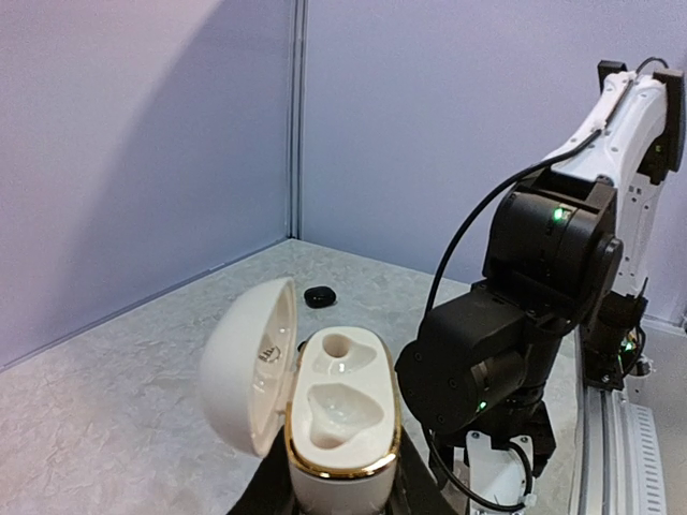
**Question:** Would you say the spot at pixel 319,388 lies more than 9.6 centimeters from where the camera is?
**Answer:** Nope.

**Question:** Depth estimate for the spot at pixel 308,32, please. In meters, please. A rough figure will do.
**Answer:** It's 0.83 meters away.

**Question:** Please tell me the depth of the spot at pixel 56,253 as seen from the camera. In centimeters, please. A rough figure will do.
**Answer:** Estimated at 47 centimeters.

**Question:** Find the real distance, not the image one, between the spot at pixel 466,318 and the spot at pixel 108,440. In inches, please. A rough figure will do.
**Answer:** About 16 inches.

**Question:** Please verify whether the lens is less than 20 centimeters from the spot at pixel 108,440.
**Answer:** Nope.

